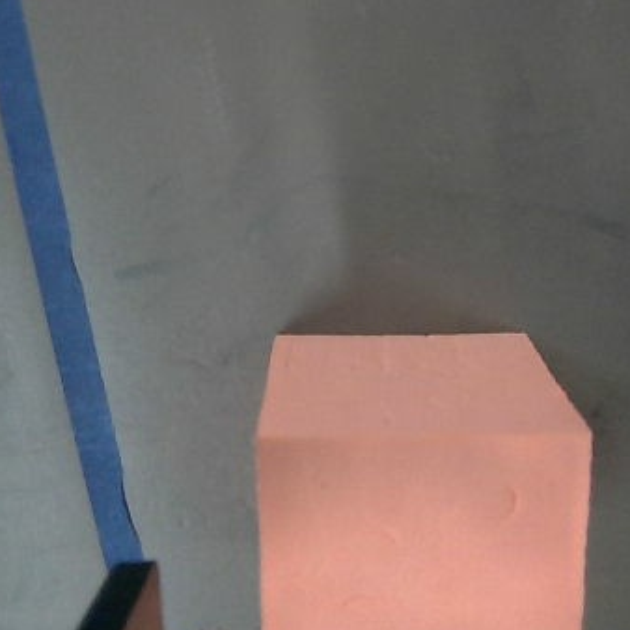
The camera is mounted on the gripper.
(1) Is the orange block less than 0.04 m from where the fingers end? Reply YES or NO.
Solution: YES
